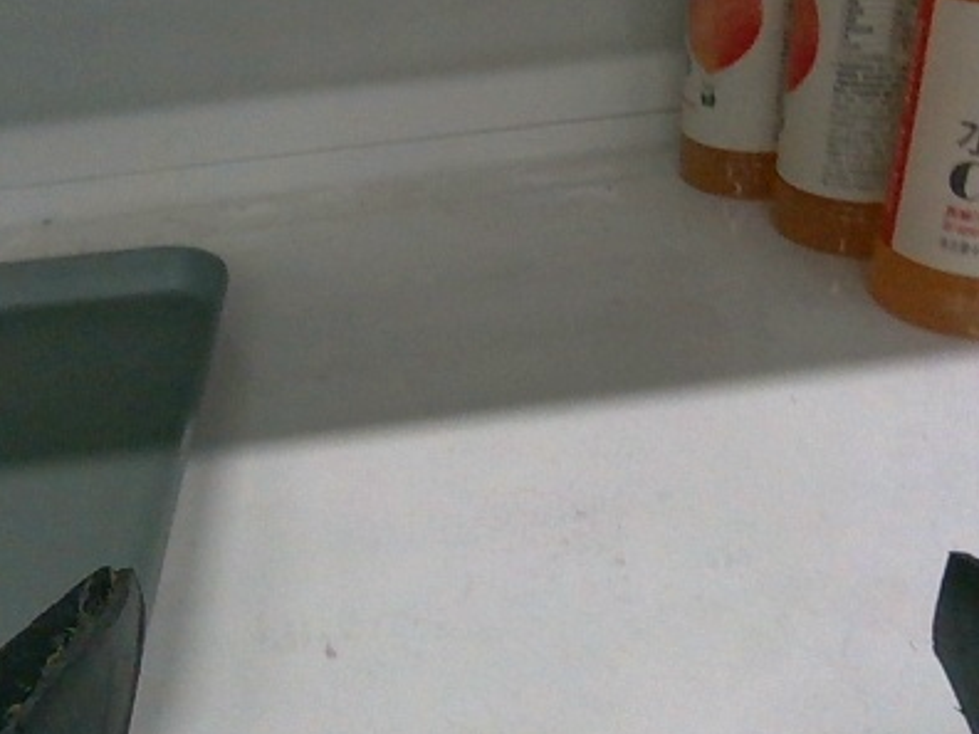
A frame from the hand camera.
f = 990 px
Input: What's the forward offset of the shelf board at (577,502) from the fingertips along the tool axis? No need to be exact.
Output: Approximately 14 cm
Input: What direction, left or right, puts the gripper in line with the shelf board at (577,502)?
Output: Right
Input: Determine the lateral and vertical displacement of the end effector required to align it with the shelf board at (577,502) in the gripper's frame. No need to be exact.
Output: Right: 3 cm, down: 10 cm
